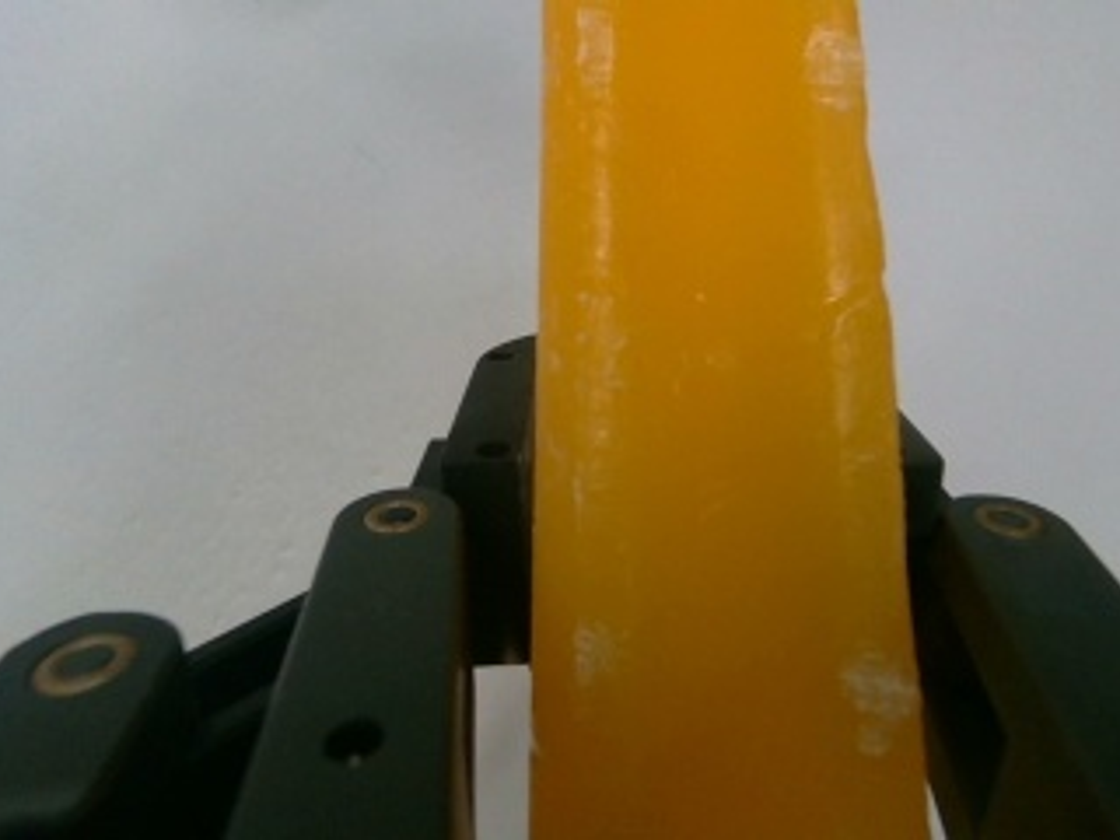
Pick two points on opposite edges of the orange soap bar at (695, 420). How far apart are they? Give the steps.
Physical span ≈ 3.5 cm
Edges: (537, 420), (894, 420)
Span in the image = 894 − 537 = 357 px
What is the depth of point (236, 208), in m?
0.171
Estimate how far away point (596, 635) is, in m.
0.068
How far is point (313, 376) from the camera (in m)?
0.166
